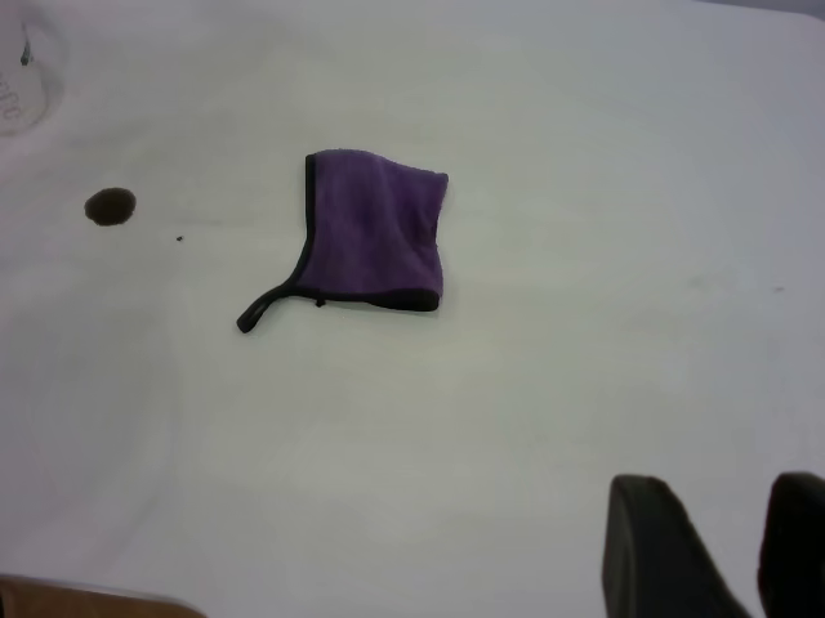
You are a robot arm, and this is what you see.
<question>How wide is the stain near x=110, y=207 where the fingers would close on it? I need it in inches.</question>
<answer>approximately 1.5 inches</answer>
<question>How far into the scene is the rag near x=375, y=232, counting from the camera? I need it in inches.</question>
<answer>approximately 22.4 inches</answer>
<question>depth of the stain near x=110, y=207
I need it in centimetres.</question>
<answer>approximately 58.5 centimetres</answer>
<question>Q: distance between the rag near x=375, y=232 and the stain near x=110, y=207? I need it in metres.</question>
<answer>approximately 0.199 metres</answer>
